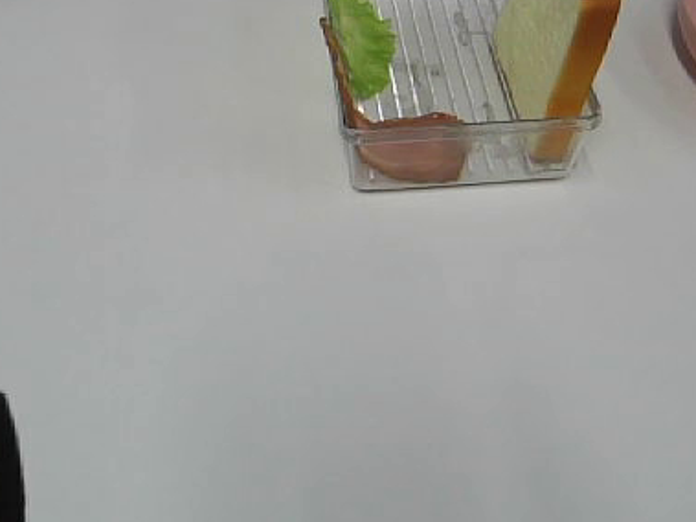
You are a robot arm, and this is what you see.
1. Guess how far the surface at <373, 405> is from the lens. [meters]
Approximately 0.404 m
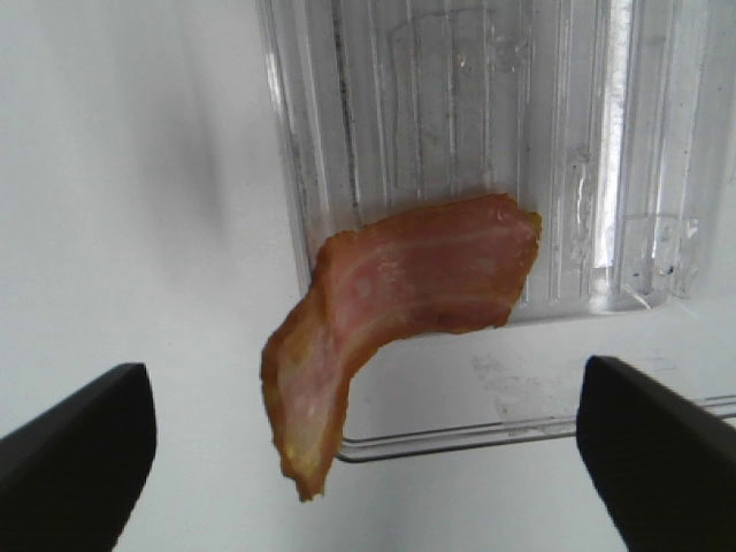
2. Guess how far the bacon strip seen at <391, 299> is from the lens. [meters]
Approximately 0.186 m
